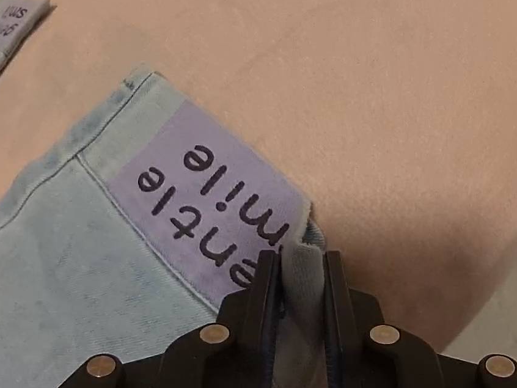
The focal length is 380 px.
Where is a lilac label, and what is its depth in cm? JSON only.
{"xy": [200, 193], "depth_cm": 12.4}
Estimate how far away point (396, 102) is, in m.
0.135
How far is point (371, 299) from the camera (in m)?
0.092
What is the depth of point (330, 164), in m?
0.127
